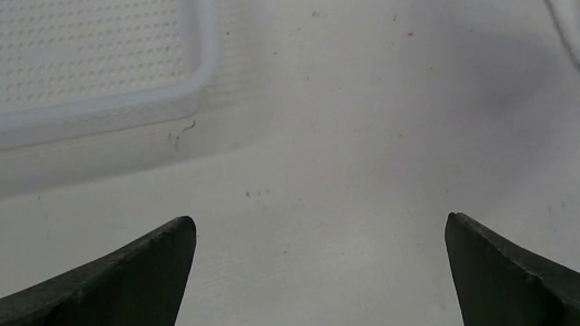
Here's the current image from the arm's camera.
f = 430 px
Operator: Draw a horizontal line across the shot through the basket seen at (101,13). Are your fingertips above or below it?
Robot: below
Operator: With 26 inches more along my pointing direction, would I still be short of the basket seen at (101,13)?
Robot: no
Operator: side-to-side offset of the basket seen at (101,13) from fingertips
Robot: 0.251 meters left
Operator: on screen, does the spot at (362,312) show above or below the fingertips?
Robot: below
